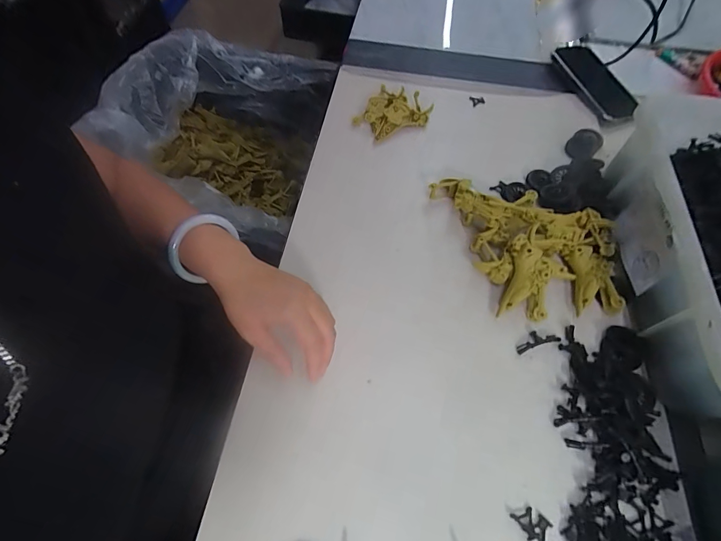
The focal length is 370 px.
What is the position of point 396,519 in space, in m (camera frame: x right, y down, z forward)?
(0.030, 0.204, 0.300)

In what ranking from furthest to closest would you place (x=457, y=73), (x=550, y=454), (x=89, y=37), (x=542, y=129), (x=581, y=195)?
1. (x=89, y=37)
2. (x=457, y=73)
3. (x=542, y=129)
4. (x=581, y=195)
5. (x=550, y=454)

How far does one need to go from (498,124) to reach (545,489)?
442 millimetres

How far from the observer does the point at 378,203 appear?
0.457 metres

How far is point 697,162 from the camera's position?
43.1cm

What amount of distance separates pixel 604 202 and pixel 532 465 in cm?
31.3

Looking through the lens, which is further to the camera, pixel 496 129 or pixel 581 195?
pixel 496 129

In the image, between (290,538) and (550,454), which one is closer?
(290,538)

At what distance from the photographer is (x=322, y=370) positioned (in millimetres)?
316

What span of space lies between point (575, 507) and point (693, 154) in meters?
0.429

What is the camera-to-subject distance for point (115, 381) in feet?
1.147

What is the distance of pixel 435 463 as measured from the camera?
324 mm

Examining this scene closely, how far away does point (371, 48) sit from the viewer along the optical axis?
0.601 meters

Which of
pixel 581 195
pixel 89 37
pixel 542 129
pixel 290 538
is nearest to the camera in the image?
pixel 290 538

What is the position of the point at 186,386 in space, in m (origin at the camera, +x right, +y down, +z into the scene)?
(-0.176, 0.118, 0.370)

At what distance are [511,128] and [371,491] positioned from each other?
48.4cm

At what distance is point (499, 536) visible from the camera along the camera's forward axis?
0.958 ft

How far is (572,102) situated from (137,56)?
0.747m

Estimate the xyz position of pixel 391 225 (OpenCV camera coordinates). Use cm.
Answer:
(3.8, -5.4, 44.4)

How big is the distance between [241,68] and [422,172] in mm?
463

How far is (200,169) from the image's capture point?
750mm

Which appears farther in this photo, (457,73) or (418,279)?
(457,73)

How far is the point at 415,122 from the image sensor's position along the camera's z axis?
510 mm
